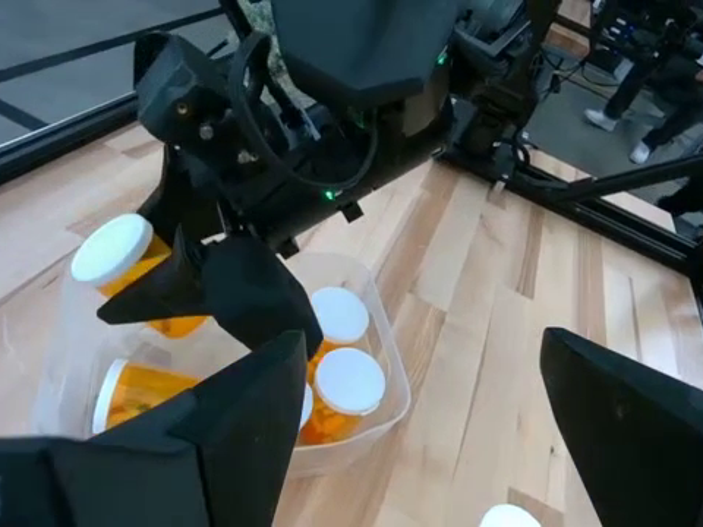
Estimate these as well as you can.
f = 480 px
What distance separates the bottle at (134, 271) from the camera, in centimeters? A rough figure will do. 25 centimeters
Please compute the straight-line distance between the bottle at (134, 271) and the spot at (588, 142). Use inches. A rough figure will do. 129 inches
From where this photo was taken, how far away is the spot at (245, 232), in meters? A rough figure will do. 0.24 meters
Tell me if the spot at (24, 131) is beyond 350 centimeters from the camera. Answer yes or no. no
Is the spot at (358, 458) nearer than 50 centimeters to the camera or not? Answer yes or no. yes
